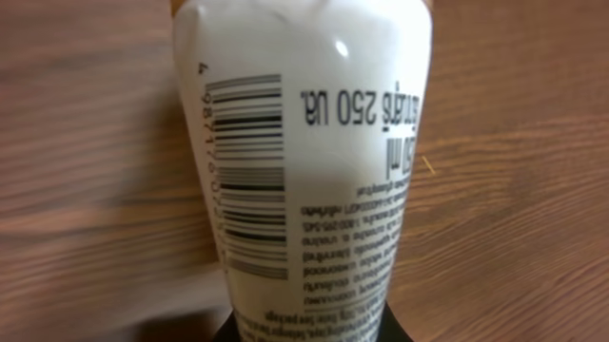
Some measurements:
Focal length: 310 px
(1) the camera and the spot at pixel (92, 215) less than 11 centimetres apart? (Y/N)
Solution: N.
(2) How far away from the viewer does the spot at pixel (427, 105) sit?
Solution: Around 25.0 centimetres.
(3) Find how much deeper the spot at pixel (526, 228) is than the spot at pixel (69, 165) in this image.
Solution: Close to 13.4 centimetres.
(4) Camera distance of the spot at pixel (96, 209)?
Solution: Maybe 17.2 centimetres.
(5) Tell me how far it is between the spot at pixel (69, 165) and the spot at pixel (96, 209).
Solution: ~2.7 centimetres
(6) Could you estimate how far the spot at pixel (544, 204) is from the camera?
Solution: Its depth is about 30.9 centimetres.
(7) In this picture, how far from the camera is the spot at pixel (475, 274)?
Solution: 27.9 centimetres or so.
